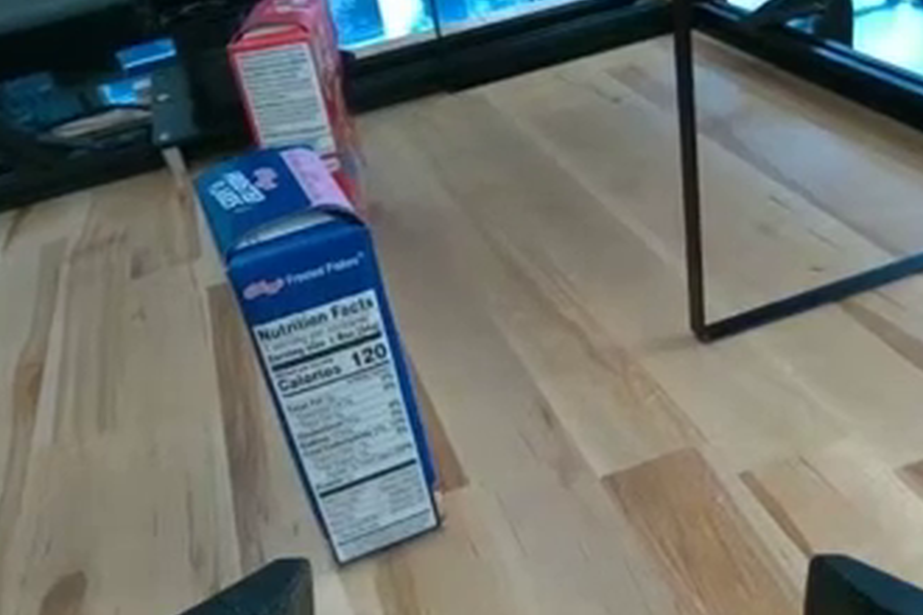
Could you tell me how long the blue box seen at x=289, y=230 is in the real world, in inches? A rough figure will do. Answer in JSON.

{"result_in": 5}

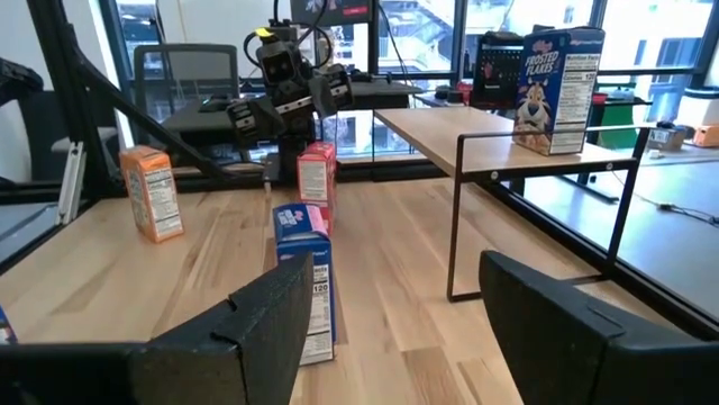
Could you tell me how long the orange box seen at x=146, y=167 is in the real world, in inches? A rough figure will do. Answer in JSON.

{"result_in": 5}

